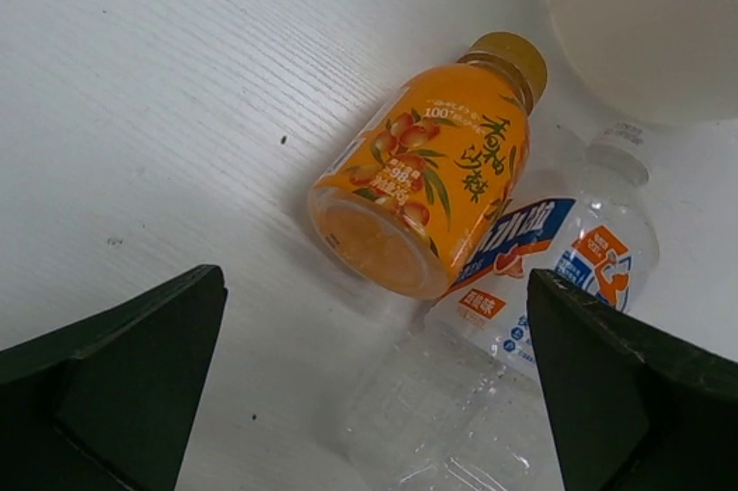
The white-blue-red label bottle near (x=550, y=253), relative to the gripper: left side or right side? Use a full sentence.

To reach the white-blue-red label bottle near (x=550, y=253), the hand has to go right.

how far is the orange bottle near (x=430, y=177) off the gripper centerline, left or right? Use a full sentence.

Seen from the wrist camera, the orange bottle near (x=430, y=177) is offset from the fingertips by 1.8 centimetres right.

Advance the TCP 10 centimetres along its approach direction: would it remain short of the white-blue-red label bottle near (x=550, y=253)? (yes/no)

No

